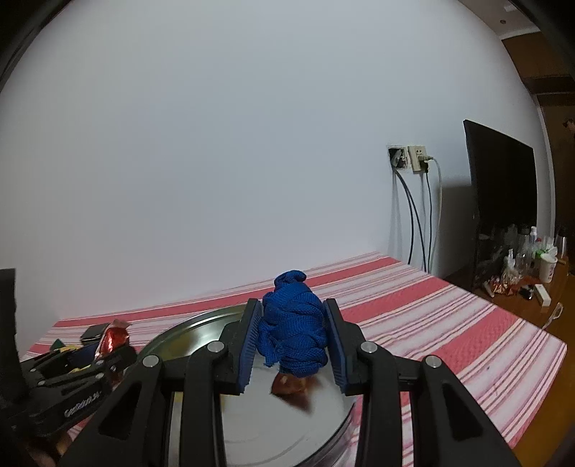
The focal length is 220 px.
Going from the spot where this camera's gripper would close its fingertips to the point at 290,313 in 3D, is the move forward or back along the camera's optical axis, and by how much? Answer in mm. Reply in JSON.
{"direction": "back", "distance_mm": 25}

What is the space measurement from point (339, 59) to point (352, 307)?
2.252 ft

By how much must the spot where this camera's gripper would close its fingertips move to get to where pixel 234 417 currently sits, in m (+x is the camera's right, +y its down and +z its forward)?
(-0.066, 0.159, 0.065)

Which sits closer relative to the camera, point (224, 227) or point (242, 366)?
point (242, 366)

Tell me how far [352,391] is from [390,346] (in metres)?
0.24

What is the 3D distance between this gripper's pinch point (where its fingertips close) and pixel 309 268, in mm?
488

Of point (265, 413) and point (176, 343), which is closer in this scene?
point (265, 413)

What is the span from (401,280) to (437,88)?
787 millimetres

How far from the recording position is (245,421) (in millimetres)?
187

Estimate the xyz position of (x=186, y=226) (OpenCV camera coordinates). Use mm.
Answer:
(-263, -52, 518)

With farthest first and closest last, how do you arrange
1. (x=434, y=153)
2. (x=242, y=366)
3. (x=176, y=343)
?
(x=434, y=153)
(x=176, y=343)
(x=242, y=366)

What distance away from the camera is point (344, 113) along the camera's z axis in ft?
1.75

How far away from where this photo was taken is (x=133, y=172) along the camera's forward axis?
0.45 m

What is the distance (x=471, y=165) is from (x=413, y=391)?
0.71m

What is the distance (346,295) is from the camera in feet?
1.42

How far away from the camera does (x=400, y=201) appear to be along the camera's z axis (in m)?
0.63

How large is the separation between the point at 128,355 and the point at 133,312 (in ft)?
1.62

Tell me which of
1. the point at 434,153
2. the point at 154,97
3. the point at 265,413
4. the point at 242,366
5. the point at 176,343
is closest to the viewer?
the point at 242,366

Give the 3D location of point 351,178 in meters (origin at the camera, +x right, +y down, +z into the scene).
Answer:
(0.168, -0.190, 0.580)

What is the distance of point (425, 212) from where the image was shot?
658 millimetres

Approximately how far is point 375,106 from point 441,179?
35.3 centimetres

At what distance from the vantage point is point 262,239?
567 millimetres

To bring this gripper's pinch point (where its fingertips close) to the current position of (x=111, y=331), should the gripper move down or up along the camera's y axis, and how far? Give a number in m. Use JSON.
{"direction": "down", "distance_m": 0.040}

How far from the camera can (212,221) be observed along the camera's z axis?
1.740 feet

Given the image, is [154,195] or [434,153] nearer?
[154,195]

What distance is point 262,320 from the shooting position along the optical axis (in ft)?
0.36

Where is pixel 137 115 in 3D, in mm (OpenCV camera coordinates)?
(-406, -350, 409)
